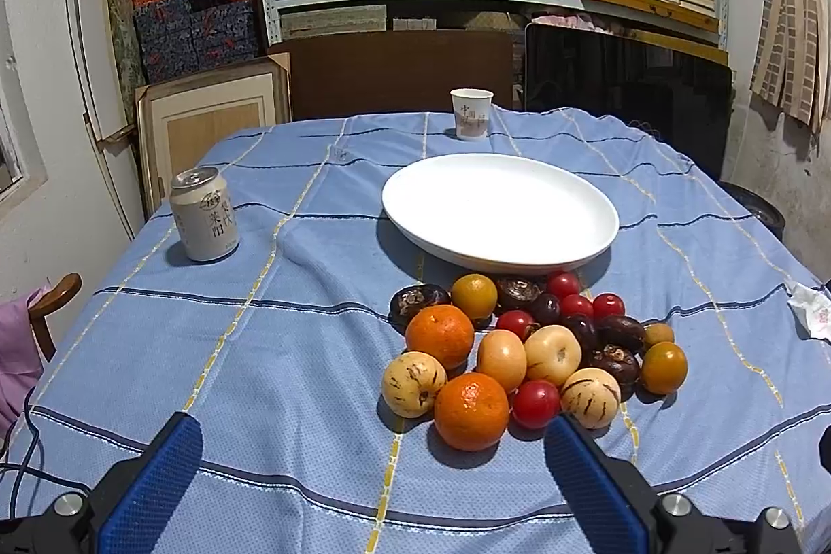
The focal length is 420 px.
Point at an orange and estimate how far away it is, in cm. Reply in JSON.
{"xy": [470, 406], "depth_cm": 22.3}
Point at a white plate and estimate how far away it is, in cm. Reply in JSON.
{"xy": [493, 213], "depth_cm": 44.8}
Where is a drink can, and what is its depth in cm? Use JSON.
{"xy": [202, 209], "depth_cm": 38.7}
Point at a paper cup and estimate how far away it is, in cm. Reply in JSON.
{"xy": [470, 102], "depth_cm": 61.7}
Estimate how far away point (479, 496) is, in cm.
20.9
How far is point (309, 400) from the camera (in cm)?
27.5
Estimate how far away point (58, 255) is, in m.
1.126
